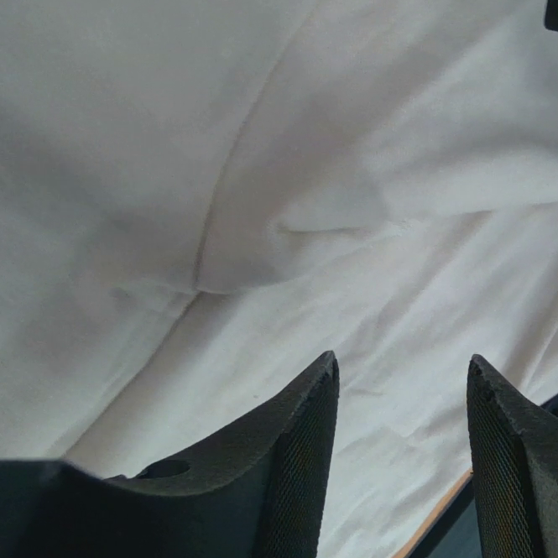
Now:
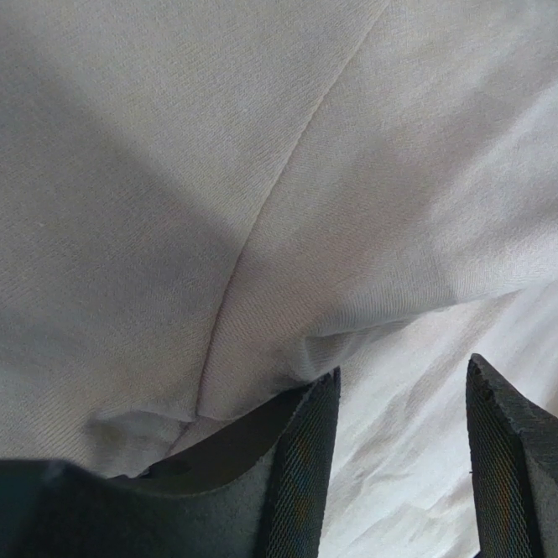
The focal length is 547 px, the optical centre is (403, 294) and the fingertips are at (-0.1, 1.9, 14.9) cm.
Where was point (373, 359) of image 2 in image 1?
[340, 272]
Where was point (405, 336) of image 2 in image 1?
[368, 255]
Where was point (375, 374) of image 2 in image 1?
[343, 289]
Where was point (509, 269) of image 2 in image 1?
[445, 189]
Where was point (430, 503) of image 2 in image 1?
[407, 431]
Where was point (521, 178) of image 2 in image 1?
[453, 117]
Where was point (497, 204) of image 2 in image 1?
[431, 136]
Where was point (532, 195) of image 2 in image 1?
[464, 131]
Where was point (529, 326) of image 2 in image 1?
[489, 268]
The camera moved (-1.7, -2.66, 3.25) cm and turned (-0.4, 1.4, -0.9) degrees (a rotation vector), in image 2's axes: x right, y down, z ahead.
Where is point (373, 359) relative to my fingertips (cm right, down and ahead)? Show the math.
Match in image 1: (340, 272)
Lens distortion: small
With the camera's turn undone = (340, 272) rotated by (0.4, -1.4, 0.9) degrees = (327, 267)
Shift in y = 267 − 359 = -92 px
Pixels from centre = 267 − 294 = -27 px
Depth = (focal length × move down − pixels from centre × move ahead) / shift = (547 × (-2.66) − (-27) × 3.25) / (-92) = (-1455.02 − (-87.75)) / (-92) = -1367.27 / (-92) = 14.9 cm
Right of the camera = (x − centre x) × depth / focal length = (373 − 403) × 14.9 / 547 = -0.8 cm
Down from the camera = (y − centre y) × depth / focal length = (359 − 294) × 14.9 / 547 = 1.8 cm
Offset = (right, down, depth) − fingertips = (-0.8, 1.8, 14.9) − (-0.1, 1.9, 14.9) = (-0.7, -0.1, 0.0) cm
Would closing now pinch that exact spot? yes
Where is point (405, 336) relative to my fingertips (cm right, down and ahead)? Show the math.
Match in image 1: (368, 255)
Lens distortion: small
With the camera's turn undone = (368, 255) rotated by (0.4, -1.4, 0.9) degrees = (355, 250)
Shift in y = 250 − 336 = -86 px
Pixels from centre = 250 − 294 = -44 px
Depth = (focal length × move down − pixels from centre × move ahead) / shift = (547 × (-2.66) − (-44) × 3.25) / (-86) = (-1455.02 − (-143)) / (-86) = -1312.02 / (-86) = 15.3 cm
Right of the camera = (x − centre x) × depth / focal length = (405 − 403) × 15.3 / 547 = 0.1 cm
Down from the camera = (y − centre y) × depth / focal length = (336 − 294) × 15.3 / 547 = 1.2 cm
Offset = (right, down, depth) − fingertips = (0.1, 1.2, 15.3) − (-0.1, 1.9, 14.9) = (0.2, -0.7, 0.4) cm
Would closing now pinch that exact spot? maybe
